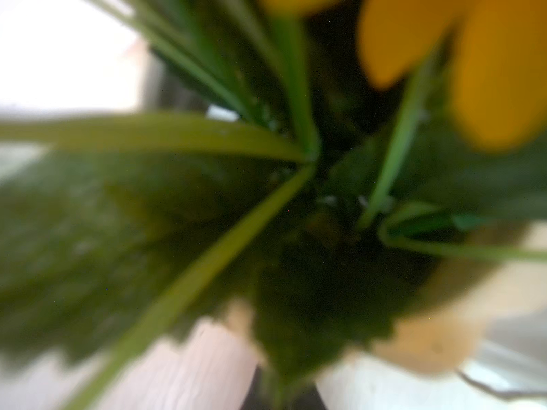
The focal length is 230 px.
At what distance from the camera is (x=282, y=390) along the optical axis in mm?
60

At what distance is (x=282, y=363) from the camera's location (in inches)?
2.54

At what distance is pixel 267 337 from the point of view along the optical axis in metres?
0.069

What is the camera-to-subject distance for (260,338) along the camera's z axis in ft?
0.224

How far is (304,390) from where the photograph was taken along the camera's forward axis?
61mm
